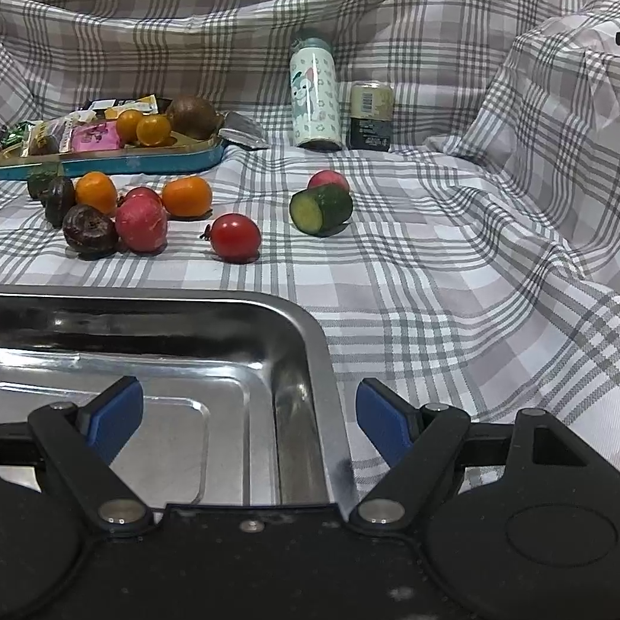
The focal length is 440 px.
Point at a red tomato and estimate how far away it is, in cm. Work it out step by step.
Position in the image: (236, 237)
Endpoints: (216, 219), (256, 259)
Size in the image = √((256 - 216)² + (259 - 219)²) = 57 px
True size ≈ 4.1 cm
Distance = focal length × true size / size in the image = 440 × 4.1 / 57 = 31.6 cm
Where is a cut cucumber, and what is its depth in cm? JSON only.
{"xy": [320, 208], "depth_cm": 33.7}
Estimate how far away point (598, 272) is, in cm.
27.1
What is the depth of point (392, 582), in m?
0.042
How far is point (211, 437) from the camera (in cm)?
21.2
